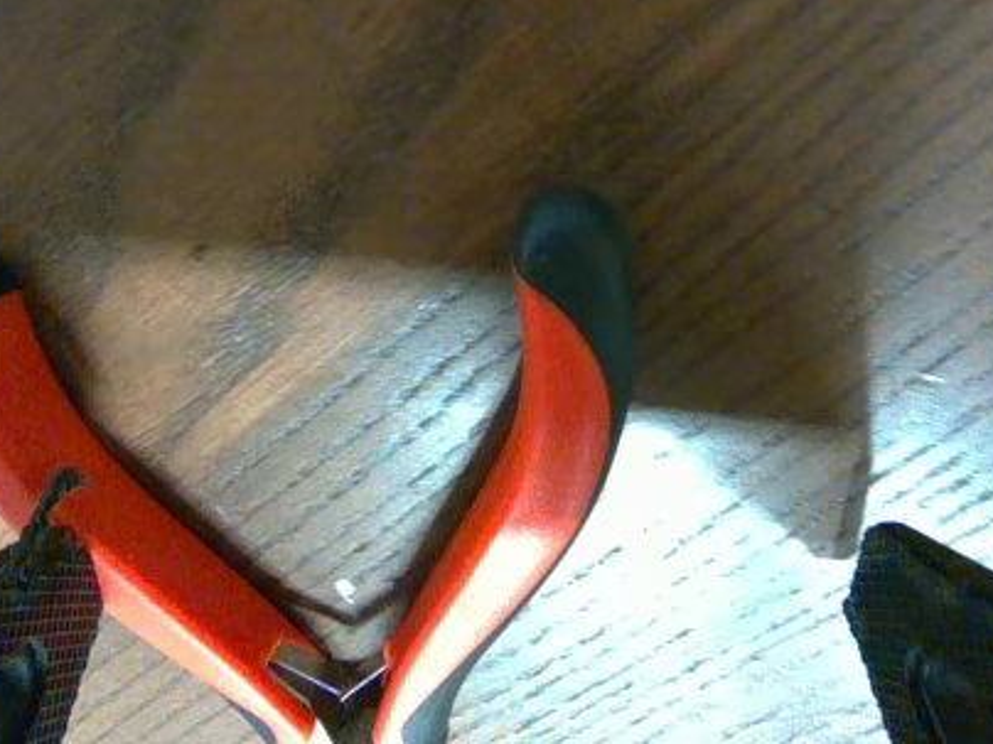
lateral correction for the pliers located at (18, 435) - Left
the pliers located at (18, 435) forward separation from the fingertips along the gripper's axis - 8 mm
